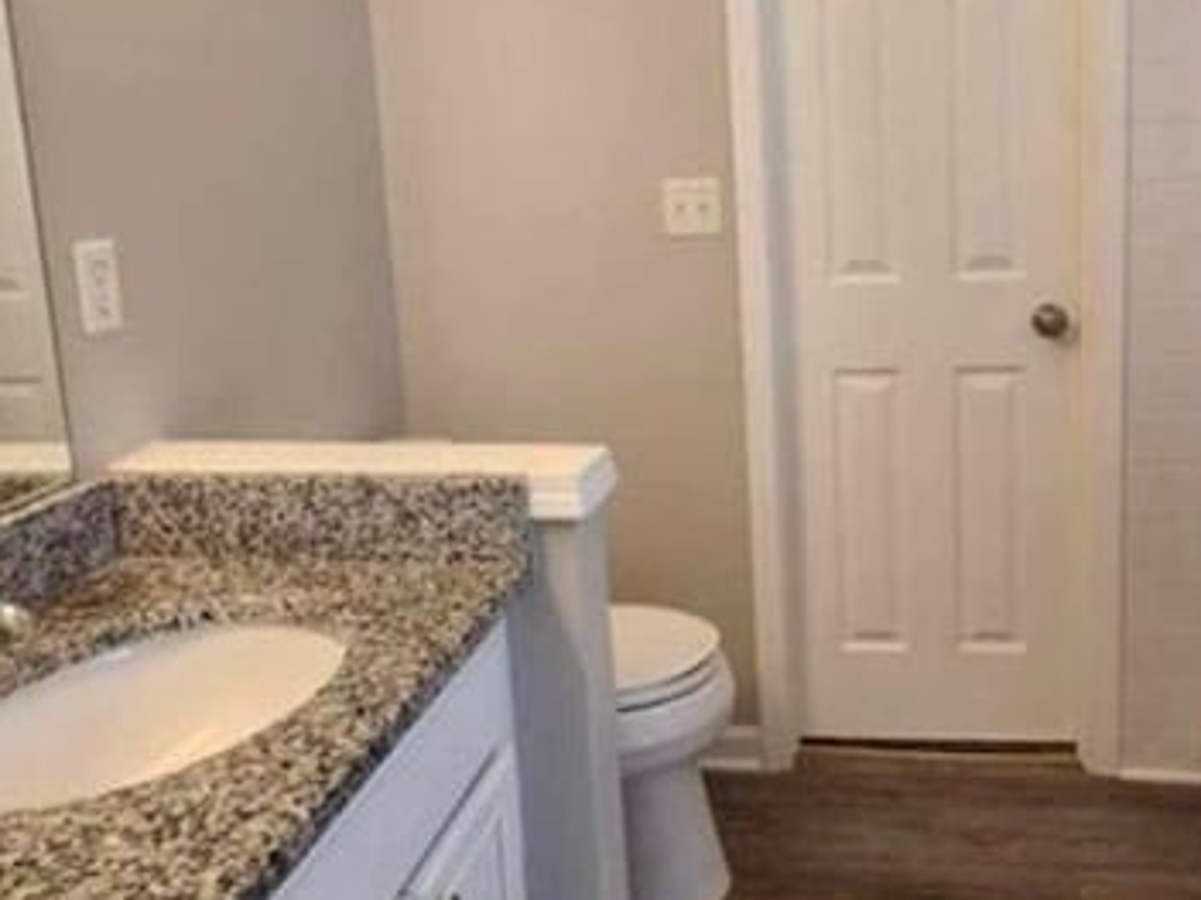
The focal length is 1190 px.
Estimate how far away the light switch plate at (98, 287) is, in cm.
156.2
